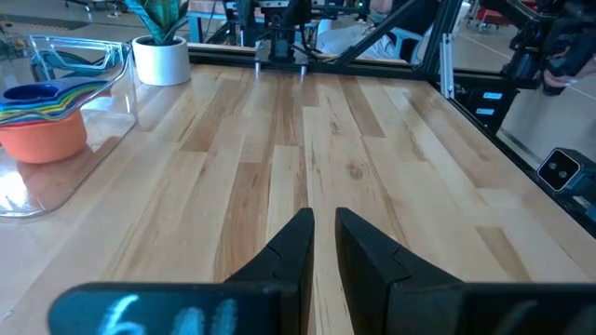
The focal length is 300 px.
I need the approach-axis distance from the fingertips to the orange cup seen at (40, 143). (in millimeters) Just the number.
229
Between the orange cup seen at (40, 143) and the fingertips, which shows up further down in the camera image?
the fingertips
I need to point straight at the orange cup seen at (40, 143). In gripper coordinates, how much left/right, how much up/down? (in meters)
0.304 to the left and 0.031 down
